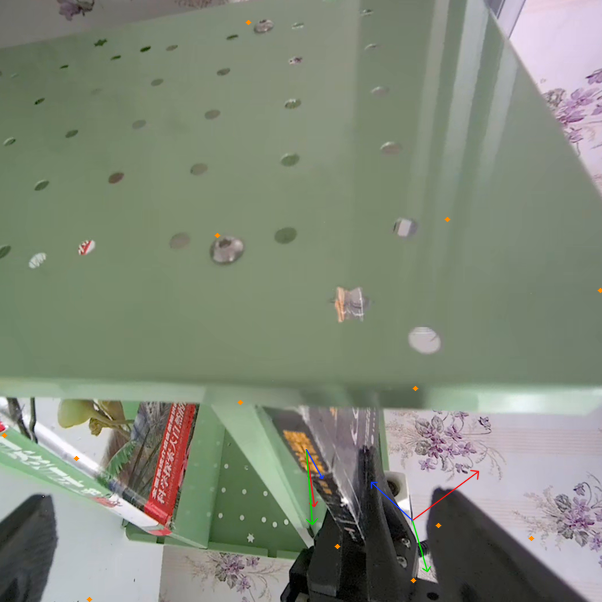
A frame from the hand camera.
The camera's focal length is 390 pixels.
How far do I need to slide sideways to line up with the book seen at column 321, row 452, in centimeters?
Right: 2.7 cm.
